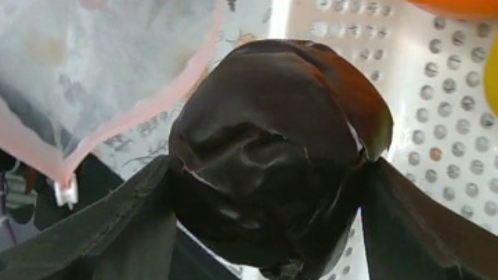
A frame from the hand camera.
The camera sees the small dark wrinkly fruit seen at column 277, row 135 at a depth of 4.7 inches.
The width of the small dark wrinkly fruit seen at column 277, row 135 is 1.8 inches.
